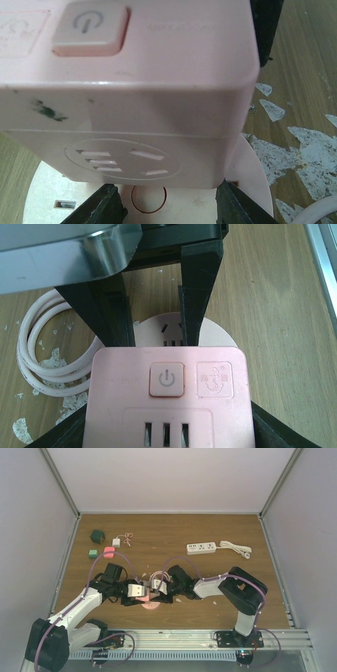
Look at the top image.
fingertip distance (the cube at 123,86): 6.8 cm
